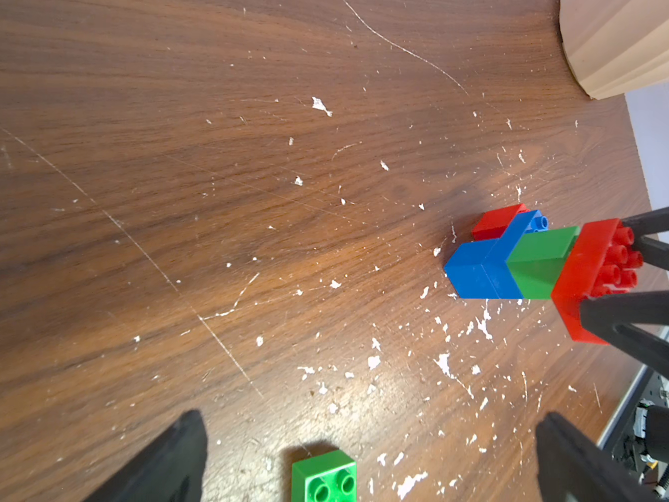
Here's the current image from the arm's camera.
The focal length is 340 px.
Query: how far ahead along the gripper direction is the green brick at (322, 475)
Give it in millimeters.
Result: 41mm
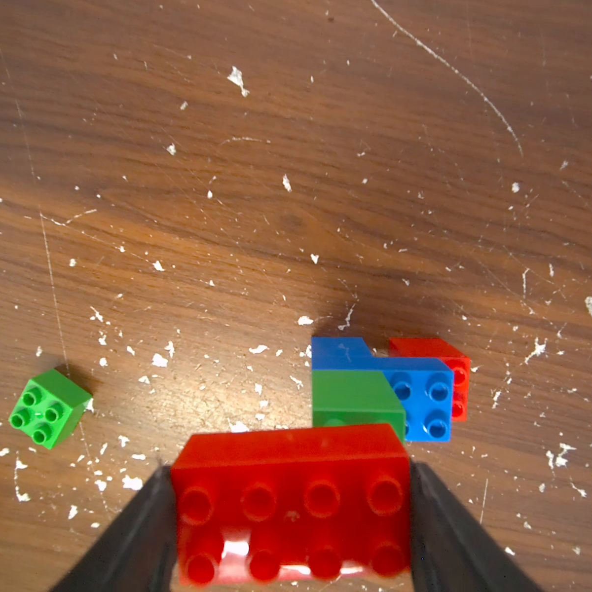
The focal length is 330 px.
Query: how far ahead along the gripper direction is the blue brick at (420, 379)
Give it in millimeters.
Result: 54mm
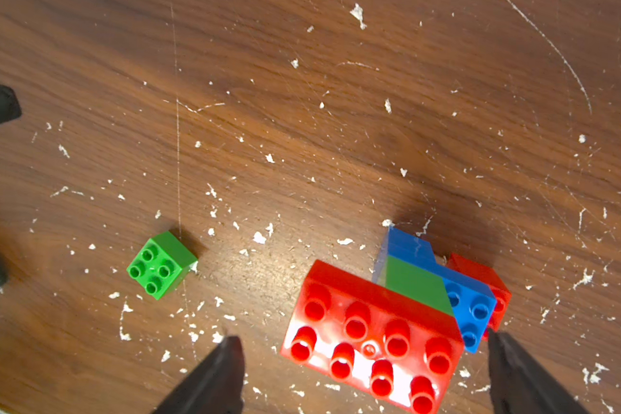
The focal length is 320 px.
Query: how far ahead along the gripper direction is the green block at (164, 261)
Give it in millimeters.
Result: 115mm
